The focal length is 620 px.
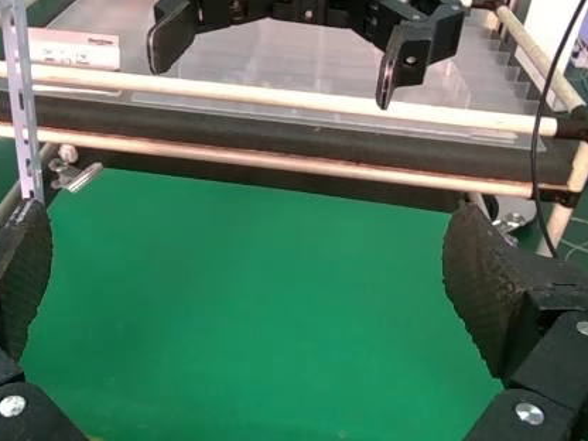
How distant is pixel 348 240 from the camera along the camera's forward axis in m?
0.746

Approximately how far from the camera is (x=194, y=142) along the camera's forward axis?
37.55 inches

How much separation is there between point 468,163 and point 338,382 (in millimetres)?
530

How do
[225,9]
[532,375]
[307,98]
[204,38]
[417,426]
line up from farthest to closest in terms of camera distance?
1. [204,38]
2. [307,98]
3. [417,426]
4. [225,9]
5. [532,375]

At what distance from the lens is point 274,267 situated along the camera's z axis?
692 millimetres

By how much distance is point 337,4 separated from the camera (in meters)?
0.317

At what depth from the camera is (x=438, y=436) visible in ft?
1.798

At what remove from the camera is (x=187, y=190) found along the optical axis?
2.582 ft

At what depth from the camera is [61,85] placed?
977mm

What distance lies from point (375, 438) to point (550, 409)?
1.554 ft

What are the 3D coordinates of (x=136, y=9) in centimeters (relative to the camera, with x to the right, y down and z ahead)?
(-35.4, -47.4, 132.5)

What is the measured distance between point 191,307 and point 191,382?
91 millimetres

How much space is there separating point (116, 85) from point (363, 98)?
38.6 centimetres

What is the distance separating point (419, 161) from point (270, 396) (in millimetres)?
541

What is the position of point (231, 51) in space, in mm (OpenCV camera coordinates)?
(-119, -315, 1127)

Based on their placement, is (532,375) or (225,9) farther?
(225,9)

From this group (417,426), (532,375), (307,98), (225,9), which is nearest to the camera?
(532,375)

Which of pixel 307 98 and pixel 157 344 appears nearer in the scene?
pixel 157 344

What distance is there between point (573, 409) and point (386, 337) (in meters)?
0.548

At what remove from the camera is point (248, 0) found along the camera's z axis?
314 mm

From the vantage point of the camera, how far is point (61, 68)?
0.937 meters

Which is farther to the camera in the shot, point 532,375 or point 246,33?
point 246,33

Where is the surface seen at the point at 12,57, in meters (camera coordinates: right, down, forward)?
(-0.306, -0.177, 0.628)
